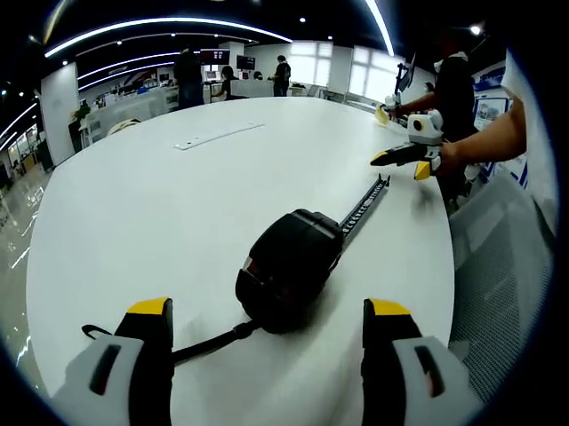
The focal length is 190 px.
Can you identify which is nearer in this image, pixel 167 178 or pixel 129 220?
pixel 129 220

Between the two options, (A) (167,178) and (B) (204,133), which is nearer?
(A) (167,178)

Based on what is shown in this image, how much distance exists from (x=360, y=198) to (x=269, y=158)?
0.189 meters

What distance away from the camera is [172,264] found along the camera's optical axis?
16.5cm

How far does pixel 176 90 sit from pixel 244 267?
3.425 meters

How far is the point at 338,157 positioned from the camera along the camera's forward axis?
0.404 metres

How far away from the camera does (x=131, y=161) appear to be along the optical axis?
0.334 metres

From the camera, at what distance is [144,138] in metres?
0.453

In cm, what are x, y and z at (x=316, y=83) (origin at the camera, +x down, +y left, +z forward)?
(-432.5, -125.8, 486.1)

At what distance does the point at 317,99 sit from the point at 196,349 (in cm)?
188.7

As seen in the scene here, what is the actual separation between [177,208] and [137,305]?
175 millimetres

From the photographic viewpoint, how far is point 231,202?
246 millimetres

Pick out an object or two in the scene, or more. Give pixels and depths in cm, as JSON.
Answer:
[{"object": "black tape measure case", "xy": [289, 266], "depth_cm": 9.6}, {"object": "white power strip", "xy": [219, 135], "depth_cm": 45.2}]

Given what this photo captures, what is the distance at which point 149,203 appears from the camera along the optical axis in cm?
23.0

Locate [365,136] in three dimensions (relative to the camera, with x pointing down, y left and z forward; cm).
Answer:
(-32.2, -35.1, 63.5)

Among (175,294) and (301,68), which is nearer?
(175,294)

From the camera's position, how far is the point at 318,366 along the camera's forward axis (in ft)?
0.360

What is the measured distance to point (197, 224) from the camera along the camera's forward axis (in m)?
0.210
